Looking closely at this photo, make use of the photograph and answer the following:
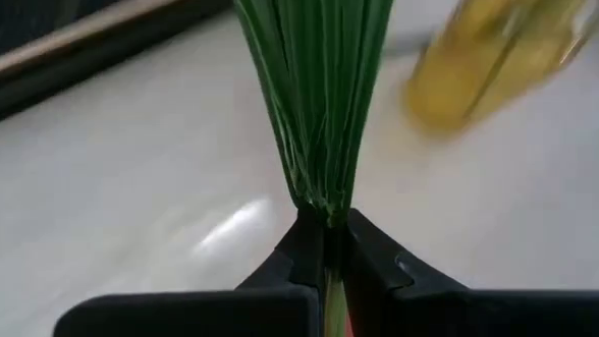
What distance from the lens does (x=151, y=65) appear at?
0.783 ft

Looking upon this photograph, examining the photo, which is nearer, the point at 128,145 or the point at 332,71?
the point at 332,71

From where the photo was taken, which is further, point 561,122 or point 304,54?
point 561,122

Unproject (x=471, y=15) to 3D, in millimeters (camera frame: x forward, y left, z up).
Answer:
(164, -86, 77)

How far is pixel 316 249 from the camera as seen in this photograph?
7.5cm

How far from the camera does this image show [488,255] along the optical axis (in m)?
0.226

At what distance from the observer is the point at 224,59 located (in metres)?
0.245

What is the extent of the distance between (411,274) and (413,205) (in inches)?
6.97

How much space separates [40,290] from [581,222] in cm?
36.7

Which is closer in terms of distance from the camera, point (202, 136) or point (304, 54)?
point (304, 54)

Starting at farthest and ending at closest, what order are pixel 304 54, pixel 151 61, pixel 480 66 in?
pixel 151 61 > pixel 480 66 > pixel 304 54

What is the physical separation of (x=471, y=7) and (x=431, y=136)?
0.100 meters

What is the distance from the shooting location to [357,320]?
0.079m

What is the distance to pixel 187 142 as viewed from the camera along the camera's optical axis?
0.748 ft

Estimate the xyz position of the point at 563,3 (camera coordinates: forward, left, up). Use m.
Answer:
(0.142, -0.115, 0.072)

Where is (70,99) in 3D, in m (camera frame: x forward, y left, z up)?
(0.227, 0.159, 0.048)

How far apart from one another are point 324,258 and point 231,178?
15.7cm

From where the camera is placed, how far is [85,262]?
204 millimetres

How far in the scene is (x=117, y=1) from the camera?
0.808 feet

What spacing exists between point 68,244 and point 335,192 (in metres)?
0.194

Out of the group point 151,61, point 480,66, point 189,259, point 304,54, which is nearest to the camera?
point 304,54

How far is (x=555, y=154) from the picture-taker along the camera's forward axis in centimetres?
25.0

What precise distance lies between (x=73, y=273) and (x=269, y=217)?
124 mm
